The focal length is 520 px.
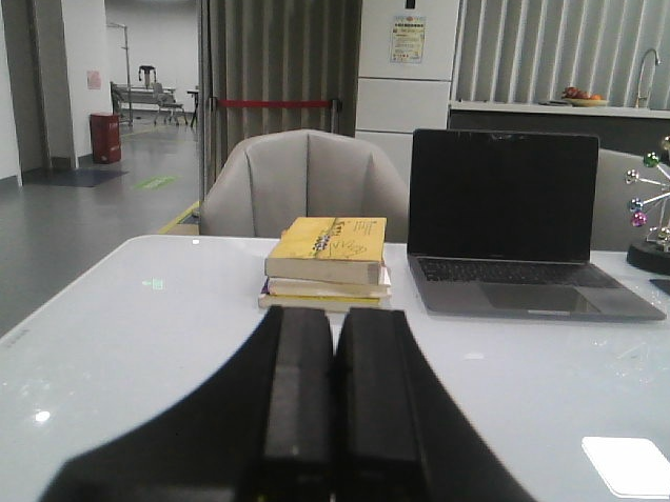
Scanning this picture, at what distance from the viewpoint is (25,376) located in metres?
0.50

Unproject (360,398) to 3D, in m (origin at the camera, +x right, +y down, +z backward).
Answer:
(0.004, 0.024, -0.084)

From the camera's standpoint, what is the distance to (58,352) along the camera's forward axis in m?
0.54

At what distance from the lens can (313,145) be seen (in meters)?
1.19

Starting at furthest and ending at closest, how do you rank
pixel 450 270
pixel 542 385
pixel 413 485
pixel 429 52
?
1. pixel 429 52
2. pixel 450 270
3. pixel 542 385
4. pixel 413 485

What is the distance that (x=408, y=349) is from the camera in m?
0.10

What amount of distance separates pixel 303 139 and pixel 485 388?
2.705 ft

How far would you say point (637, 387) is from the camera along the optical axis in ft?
1.69

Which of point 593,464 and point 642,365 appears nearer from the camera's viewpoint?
point 593,464

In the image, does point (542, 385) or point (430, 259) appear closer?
point (542, 385)

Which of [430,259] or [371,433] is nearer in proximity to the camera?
[371,433]

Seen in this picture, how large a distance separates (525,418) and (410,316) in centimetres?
21.2

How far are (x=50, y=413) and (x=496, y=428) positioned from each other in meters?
0.38

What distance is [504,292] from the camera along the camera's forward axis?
27.91 inches

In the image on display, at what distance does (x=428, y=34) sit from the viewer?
2972mm

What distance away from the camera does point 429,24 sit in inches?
116.32

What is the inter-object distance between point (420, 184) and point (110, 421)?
56.1 centimetres

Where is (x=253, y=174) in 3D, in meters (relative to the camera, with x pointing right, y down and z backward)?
(-0.182, -0.171, -1.145)

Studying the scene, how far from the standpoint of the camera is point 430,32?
9.735 ft

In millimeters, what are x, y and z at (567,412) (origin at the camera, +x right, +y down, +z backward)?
(209, 144, -474)

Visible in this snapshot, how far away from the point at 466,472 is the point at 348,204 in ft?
3.69

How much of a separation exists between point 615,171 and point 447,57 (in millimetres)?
2163

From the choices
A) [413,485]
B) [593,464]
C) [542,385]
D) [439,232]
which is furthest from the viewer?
[439,232]
